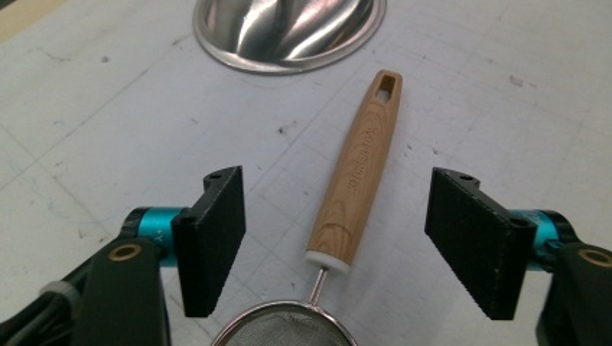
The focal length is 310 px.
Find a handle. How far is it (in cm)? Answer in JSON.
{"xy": [360, 165], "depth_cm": 15.5}
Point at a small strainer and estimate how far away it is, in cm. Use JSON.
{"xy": [289, 322], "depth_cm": 14.1}
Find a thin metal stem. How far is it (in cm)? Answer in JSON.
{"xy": [315, 294], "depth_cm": 14.3}
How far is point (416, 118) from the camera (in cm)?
18.5
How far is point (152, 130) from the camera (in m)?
0.198
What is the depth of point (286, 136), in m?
0.187
